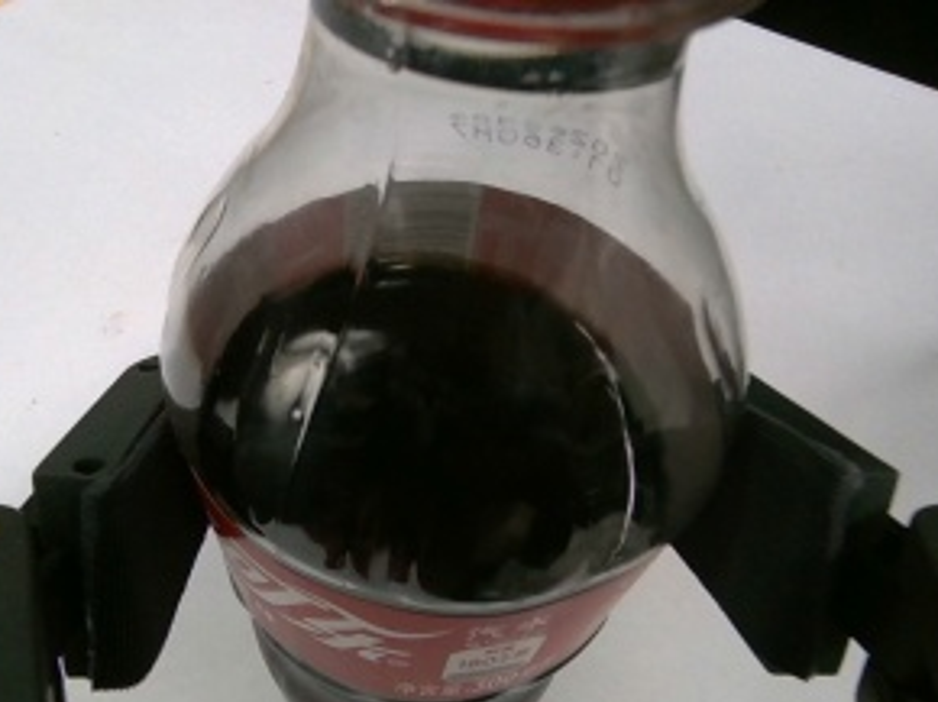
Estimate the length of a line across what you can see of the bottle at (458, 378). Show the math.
True size ≈ 6.8 cm
Endpoints: (166, 378), (745, 378)
Size in pixels = 745 - 166 = 579 px
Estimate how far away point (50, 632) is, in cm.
6.5
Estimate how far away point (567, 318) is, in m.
0.065
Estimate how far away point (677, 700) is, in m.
0.197
